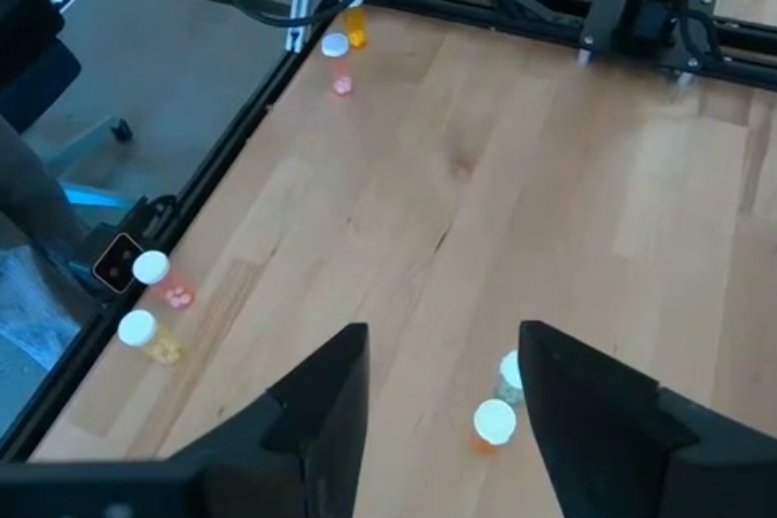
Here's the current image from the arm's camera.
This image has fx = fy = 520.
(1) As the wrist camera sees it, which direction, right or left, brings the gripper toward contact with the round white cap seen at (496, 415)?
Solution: right
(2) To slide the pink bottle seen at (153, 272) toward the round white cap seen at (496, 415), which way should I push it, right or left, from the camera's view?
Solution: right
